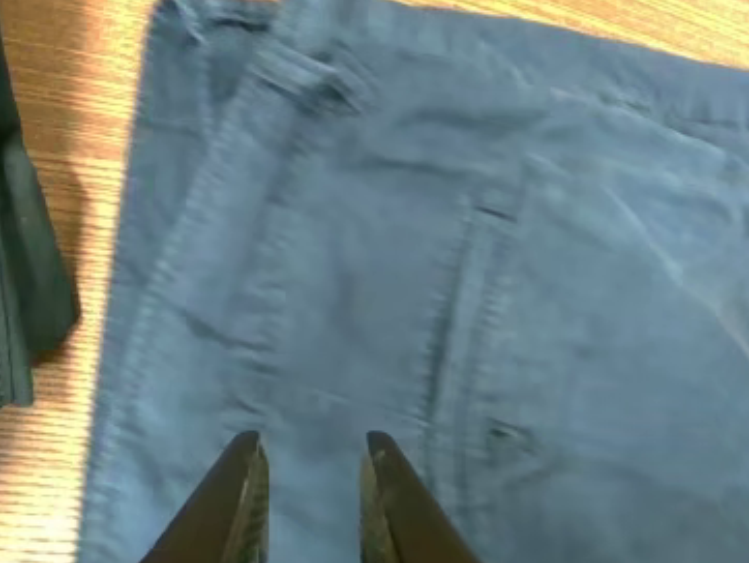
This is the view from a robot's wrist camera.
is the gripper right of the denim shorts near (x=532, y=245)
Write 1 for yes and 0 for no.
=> 0
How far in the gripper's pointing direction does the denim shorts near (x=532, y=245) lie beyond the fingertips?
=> 16 centimetres
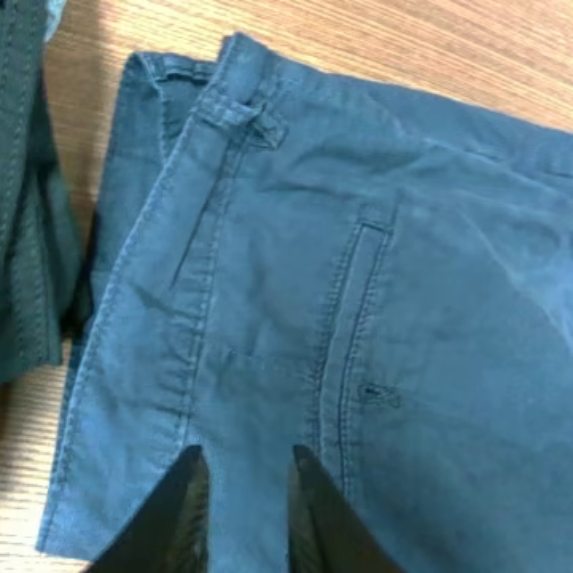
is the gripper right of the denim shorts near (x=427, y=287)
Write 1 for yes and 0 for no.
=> 0
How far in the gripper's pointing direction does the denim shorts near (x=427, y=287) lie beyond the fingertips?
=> 16 centimetres
